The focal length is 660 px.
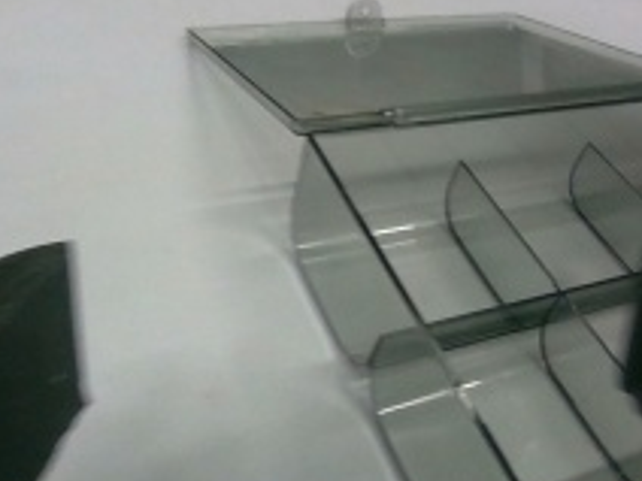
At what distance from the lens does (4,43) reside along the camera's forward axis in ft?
0.873

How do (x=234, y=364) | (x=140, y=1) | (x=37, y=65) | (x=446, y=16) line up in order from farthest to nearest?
(x=446, y=16) → (x=140, y=1) → (x=37, y=65) → (x=234, y=364)

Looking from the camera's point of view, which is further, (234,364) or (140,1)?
(140,1)

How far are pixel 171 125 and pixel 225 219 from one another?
53mm

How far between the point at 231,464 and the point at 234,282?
0.195 feet

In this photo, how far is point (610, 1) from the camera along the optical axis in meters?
0.411

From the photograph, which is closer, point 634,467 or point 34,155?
point 634,467

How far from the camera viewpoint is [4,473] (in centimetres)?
7.2

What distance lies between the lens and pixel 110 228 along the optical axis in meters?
0.210

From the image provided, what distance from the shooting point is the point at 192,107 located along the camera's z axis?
0.261 m

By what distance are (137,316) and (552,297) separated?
0.121 meters

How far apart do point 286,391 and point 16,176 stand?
0.118 meters

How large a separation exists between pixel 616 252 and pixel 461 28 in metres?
0.153

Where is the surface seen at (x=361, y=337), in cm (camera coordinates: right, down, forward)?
(1.1, 2.7, 18.0)

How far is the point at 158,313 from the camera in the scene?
0.629 ft

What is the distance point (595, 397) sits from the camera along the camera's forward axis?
7.83 inches

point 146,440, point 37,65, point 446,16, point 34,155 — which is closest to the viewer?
point 146,440

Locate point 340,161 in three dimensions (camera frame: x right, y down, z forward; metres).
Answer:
(0.006, -0.024, 0.205)

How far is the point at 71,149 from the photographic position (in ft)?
0.758

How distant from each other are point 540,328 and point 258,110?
0.451ft

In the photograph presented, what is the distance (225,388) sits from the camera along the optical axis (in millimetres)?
179

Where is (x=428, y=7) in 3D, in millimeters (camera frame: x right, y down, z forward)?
(57, -125, 358)

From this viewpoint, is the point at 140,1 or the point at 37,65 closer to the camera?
the point at 37,65
